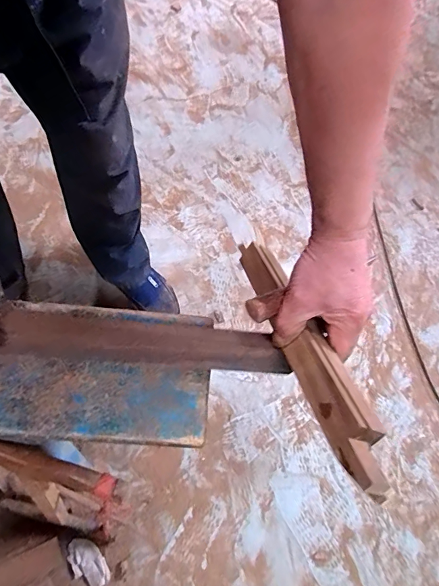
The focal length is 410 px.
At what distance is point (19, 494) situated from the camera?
2.711ft

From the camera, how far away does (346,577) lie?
2.743 feet

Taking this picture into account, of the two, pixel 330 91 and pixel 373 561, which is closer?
pixel 330 91

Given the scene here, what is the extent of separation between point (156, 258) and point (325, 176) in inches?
30.43

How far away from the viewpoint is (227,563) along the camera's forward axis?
0.831 m

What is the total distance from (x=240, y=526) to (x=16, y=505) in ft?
1.491

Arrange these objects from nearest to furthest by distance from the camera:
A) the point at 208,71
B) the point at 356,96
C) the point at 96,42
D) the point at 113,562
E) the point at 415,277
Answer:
the point at 356,96
the point at 96,42
the point at 113,562
the point at 415,277
the point at 208,71

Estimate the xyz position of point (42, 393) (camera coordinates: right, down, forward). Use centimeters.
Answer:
(-18.6, 10.6, 42.7)

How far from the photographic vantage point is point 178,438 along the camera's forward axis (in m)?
0.421

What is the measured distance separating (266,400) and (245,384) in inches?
2.38

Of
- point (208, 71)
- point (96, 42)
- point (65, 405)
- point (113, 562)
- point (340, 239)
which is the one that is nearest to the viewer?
point (340, 239)

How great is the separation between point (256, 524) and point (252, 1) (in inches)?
66.17

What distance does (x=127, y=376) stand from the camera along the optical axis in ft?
1.442

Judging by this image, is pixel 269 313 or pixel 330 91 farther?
pixel 269 313

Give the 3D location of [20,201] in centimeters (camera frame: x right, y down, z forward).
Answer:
(-53.5, -24.4, 109.0)

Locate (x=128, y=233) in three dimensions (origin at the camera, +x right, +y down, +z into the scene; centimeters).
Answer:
(-18.5, -12.1, 82.8)

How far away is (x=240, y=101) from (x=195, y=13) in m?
0.424

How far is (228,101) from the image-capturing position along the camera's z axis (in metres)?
1.293

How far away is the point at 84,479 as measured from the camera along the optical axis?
1.556 feet

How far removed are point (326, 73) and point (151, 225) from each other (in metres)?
0.858

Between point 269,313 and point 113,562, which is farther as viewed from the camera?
point 113,562

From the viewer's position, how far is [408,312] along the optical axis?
1.061 metres

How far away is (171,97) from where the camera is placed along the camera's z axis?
1.280 meters
